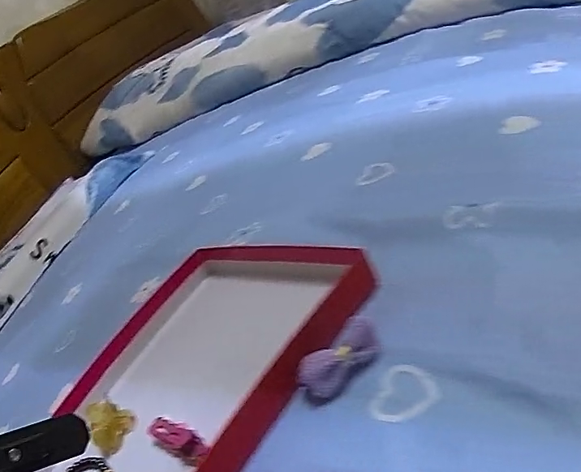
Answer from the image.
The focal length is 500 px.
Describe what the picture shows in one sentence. A shallow red-and-white box holding a few small accessories sits on a blue patterned bed, with a purple bow beside it and a wooden headboard behind.
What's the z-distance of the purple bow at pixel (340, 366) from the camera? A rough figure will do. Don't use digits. Twenty-six centimetres
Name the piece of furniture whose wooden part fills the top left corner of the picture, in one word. Bed
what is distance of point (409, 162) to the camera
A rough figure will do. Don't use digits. Forty-six centimetres
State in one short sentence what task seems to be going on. Small hair accessories seem to be being sorted into or out of a box.
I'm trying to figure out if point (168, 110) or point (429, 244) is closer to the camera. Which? Point (429, 244)
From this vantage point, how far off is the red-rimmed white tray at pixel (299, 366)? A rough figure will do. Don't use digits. Twenty-eight centimetres
